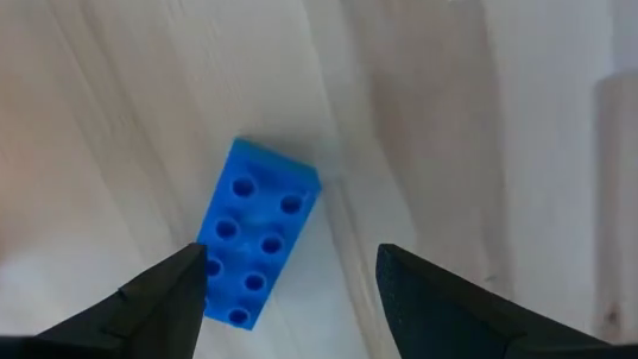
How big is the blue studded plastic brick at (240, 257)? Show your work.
Real size ≈ 6.5 cm
Opposite edges: (215, 319), (281, 156)
Size in the image = sqrt((281 - 215)^2 + (319 - 156)^2) = 176 px
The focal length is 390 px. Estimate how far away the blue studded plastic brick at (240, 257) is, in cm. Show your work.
Distance from the camera = focal length * real size / size in the image = 390 * 6.5 / 176 = 14.4 cm
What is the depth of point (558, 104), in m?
0.142
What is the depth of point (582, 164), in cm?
15.1
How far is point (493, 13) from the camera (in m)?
0.130
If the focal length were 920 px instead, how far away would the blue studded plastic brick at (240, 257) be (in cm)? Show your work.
Distance from the camera = focal length * real size / size in the image = 920 * 6.5 / 176 = 34.0 cm
